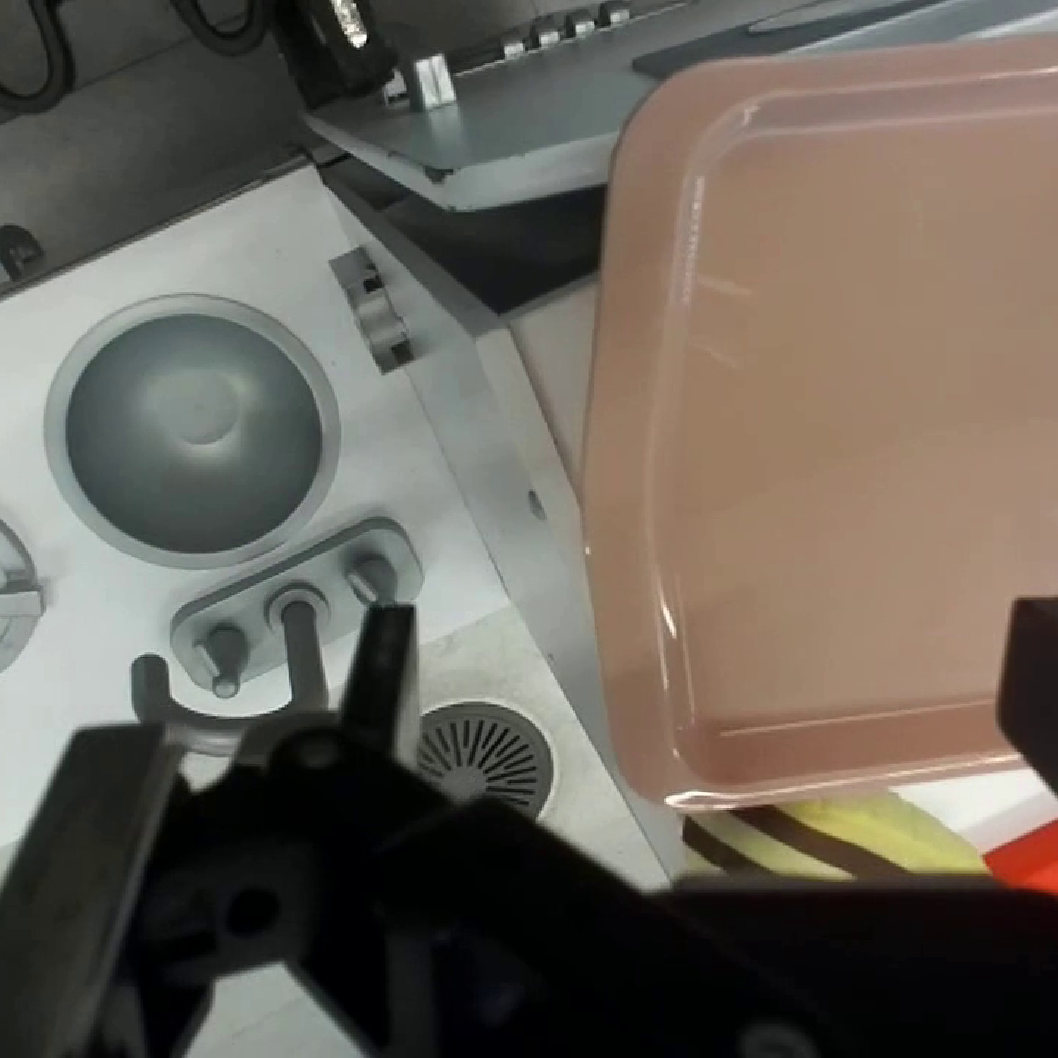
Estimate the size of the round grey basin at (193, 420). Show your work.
Actual size ≈ 15.9 cm
Edges: (47, 407), (335, 455)
Size in pixels = √((335 - 47)² + (455 - 407)²) = 292 px
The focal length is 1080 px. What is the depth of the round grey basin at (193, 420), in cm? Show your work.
Depth = focal length · actual size / size in pixels = 1080 · 15.9 / 292 = 58.8 cm
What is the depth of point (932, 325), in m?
0.201
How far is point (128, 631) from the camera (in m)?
0.646
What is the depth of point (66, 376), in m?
0.591
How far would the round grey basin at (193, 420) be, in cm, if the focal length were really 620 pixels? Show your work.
Depth = focal length · actual size / size in pixels = 620 · 15.9 / 292 = 33.8 cm
